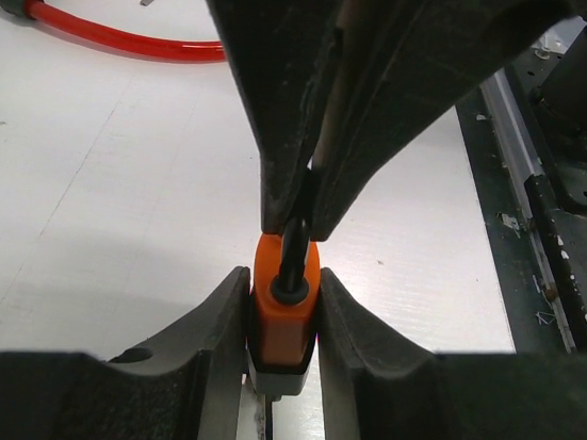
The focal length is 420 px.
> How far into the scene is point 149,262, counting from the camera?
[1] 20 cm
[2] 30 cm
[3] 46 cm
[1]
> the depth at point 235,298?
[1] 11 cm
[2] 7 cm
[1]
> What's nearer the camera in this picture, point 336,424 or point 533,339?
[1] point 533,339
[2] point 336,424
[2]
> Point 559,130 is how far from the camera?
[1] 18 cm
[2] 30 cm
[2]
